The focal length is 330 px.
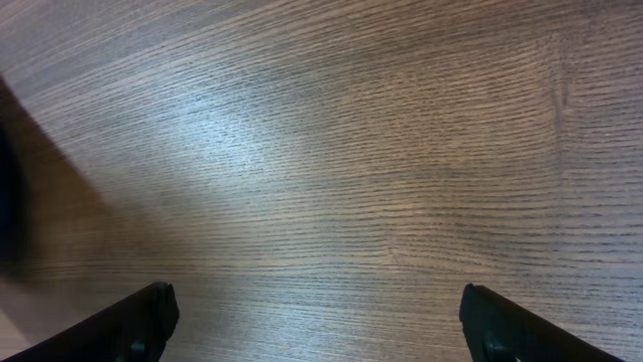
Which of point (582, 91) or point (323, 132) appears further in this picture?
point (323, 132)

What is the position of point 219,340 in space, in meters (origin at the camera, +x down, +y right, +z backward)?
(0.114, -0.070, -0.231)

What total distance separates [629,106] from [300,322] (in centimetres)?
19.2

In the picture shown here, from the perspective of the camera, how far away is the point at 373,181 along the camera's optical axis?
6.61 inches

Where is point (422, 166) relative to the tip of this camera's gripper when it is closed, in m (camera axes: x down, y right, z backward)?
(-0.041, 0.051, -0.063)

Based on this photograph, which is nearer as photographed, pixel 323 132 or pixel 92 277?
pixel 323 132

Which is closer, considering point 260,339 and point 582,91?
point 582,91

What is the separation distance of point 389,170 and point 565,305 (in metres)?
0.100

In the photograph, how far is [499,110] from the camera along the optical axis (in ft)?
0.463

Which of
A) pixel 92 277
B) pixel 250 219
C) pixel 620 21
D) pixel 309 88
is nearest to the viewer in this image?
pixel 620 21

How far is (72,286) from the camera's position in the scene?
284mm

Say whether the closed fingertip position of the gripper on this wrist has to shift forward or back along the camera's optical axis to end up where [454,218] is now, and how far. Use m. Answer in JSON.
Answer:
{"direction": "forward", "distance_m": 0.062}

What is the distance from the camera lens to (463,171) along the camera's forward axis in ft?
0.496

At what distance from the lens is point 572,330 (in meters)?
0.148

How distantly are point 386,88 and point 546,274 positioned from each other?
4.43 inches

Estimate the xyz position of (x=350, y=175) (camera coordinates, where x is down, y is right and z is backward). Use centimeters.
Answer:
(-0.2, 1.7, -17.2)

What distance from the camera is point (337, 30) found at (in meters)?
0.159

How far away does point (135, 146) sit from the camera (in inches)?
8.80

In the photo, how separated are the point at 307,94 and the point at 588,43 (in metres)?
0.120

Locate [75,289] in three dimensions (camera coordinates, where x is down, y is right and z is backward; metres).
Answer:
(0.096, -0.213, -0.284)

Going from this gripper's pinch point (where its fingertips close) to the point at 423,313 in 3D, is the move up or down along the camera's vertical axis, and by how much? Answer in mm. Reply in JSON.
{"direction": "down", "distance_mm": 36}

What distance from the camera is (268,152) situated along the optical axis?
7.35 inches

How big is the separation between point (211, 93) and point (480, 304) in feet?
0.567

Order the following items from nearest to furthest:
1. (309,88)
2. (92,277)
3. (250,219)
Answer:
(309,88)
(250,219)
(92,277)

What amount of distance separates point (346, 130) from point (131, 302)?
4.80 inches

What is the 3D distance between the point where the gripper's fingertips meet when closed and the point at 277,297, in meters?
0.119

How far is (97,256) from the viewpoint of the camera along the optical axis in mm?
263
